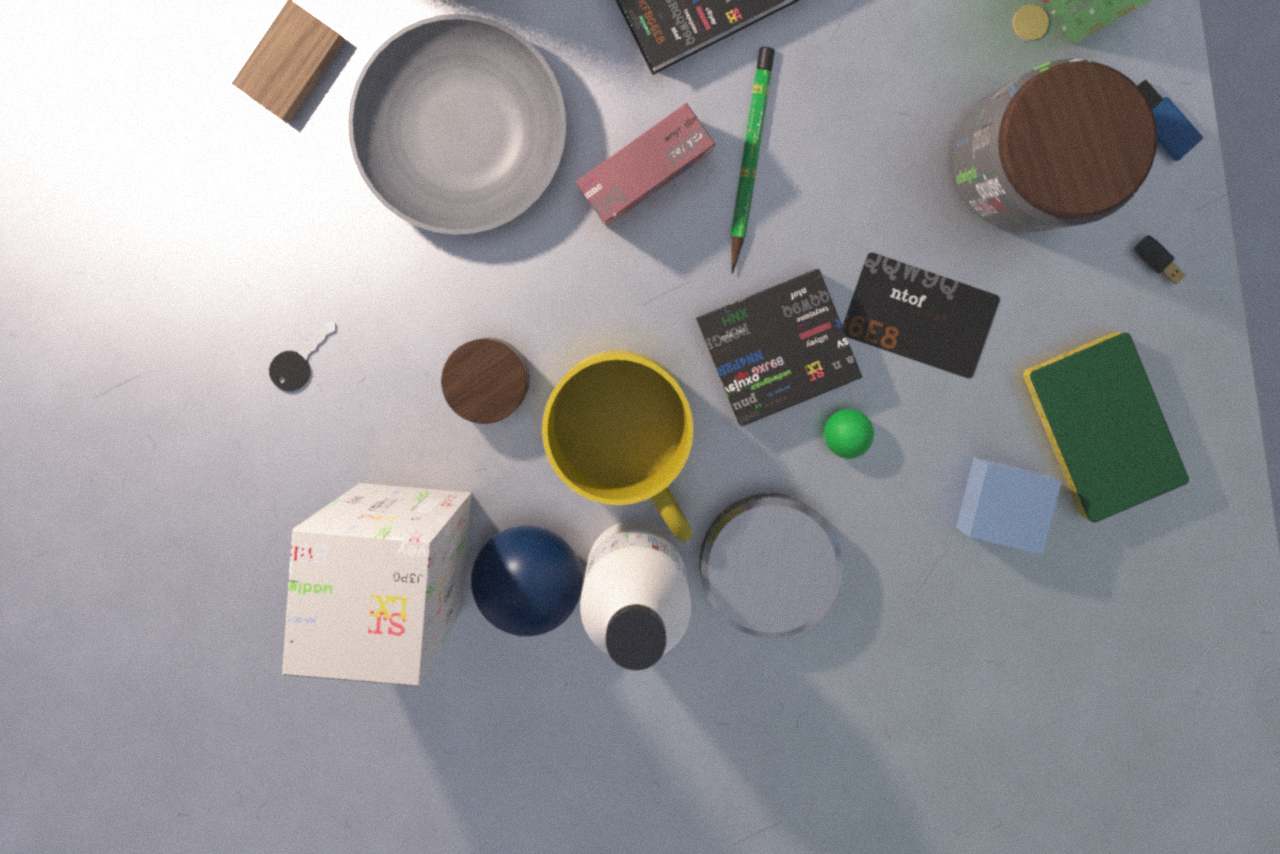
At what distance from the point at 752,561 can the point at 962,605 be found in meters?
0.141

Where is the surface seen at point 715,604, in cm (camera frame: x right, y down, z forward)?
(4.5, 10.6, 108.0)

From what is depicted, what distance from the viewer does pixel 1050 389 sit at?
1078mm

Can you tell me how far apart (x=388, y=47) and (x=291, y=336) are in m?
0.185

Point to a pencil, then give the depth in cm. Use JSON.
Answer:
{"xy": [751, 151], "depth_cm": 108.4}

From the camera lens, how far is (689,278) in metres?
1.098

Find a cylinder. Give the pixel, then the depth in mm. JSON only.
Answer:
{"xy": [485, 380], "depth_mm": 1064}

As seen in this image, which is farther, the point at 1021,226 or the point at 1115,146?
the point at 1021,226

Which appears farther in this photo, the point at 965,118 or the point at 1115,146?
the point at 965,118

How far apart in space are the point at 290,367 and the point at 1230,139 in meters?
1.305

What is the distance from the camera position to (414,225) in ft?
3.473

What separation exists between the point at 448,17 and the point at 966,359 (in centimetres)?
37.2

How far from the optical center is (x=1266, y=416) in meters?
2.045

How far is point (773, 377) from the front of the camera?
1.073m

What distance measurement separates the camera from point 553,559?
105.3 centimetres

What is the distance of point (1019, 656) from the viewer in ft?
3.662

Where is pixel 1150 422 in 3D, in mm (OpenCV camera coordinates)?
(306, -3, 1080)

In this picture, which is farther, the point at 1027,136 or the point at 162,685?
the point at 162,685

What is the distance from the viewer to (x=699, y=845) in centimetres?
112.4
